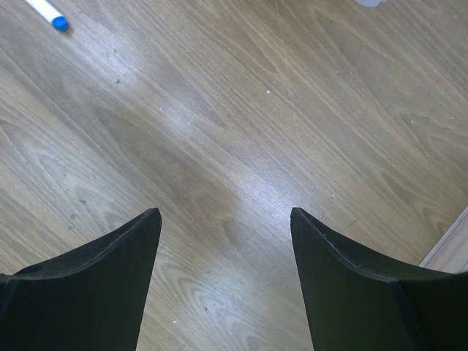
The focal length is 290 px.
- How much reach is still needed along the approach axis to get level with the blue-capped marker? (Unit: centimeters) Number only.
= 20.0
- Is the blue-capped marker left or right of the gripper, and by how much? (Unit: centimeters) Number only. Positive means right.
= -16.0
